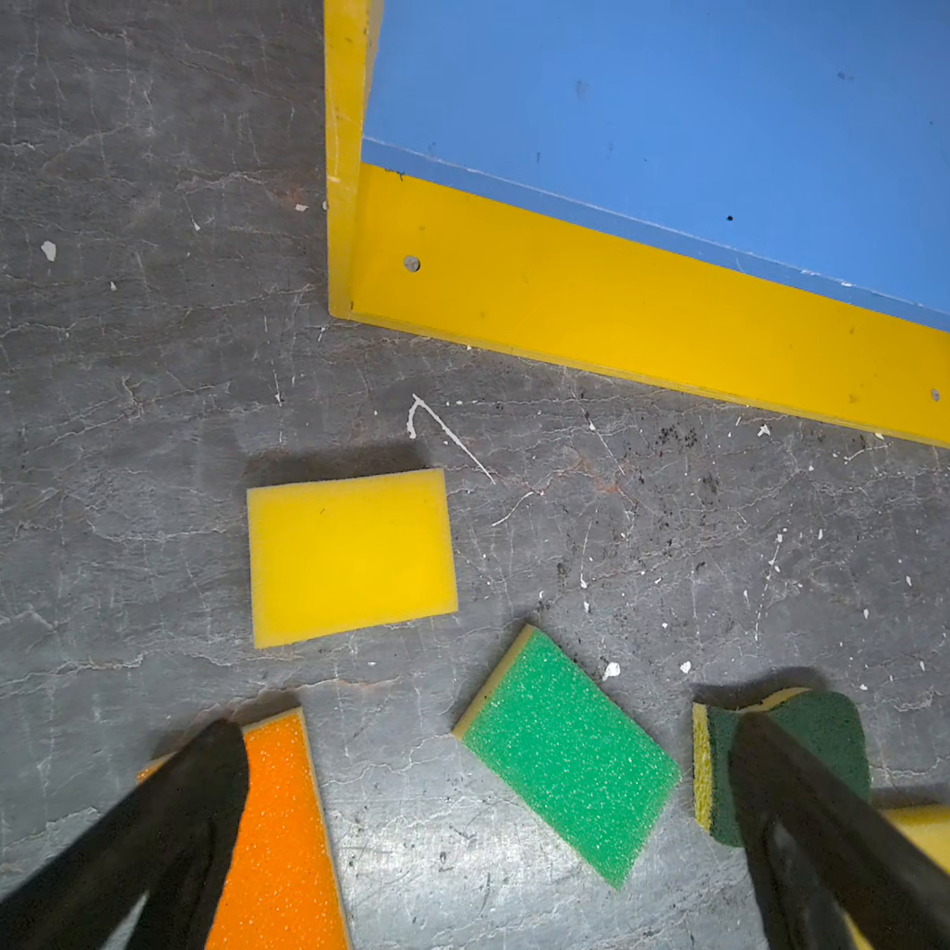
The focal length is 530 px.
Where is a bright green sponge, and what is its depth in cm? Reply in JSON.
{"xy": [584, 766], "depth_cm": 28.6}
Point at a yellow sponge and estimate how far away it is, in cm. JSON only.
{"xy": [352, 562], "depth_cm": 26.4}
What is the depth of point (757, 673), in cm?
34.8
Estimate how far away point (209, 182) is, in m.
0.31
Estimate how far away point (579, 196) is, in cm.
20.3
